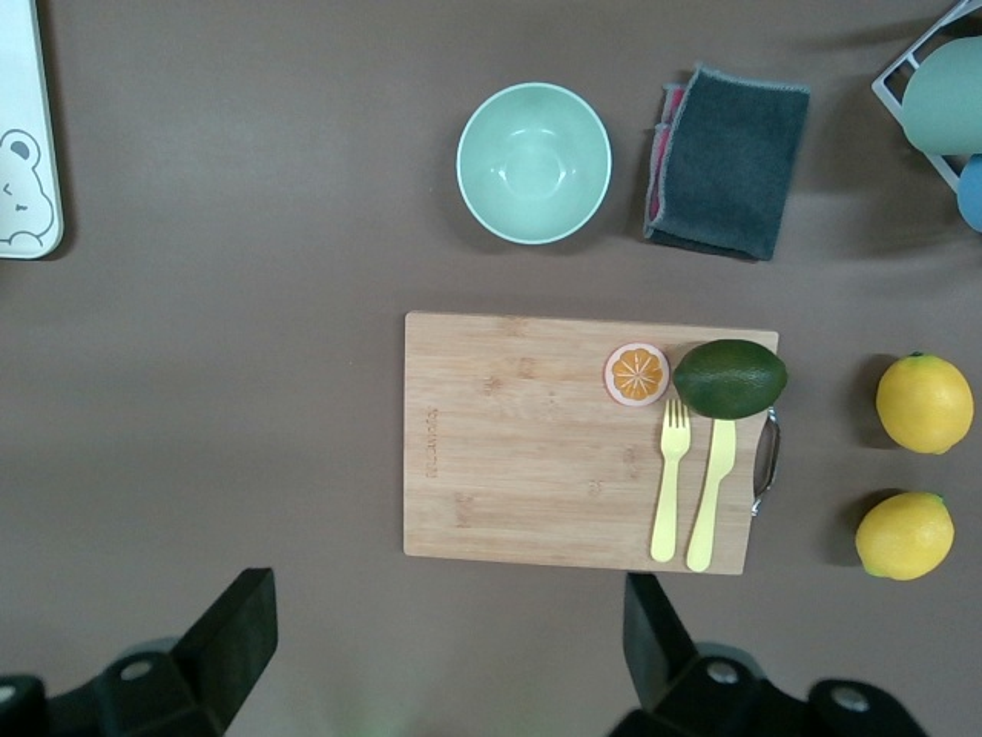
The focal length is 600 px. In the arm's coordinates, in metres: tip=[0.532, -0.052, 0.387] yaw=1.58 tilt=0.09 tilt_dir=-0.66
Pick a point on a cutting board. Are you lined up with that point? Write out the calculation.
Cutting board: pixel (522, 446)
Going straight down, the gripper lands at: (502, 358)
Offset right in the picture ≈ 0.017 m
Offset up in the picture ≈ -0.082 m
Picture right, in the arm's axes = (cos(yaw), sin(yaw)) = (cos(1.58), sin(1.58)) = (-0.009, 1.000)
Picture up, in the arm's axes = (-sin(yaw), cos(yaw)) = (-1.000, -0.009)
Move = offset right * picture right + offset up * picture up = 0.017 * (-0.009, 1.000) + (-0.082) * (-1.000, -0.009) = (0.082, 0.018) m
Target = tip + move = (0.532, -0.052) + (0.082, 0.018) = (0.614, -0.034) m
Length of the move = sqrt(0.082^2 + 0.018^2) = 0.084 m
Lined up (within 0.02 m)? 0.084 >= 0.02, so no
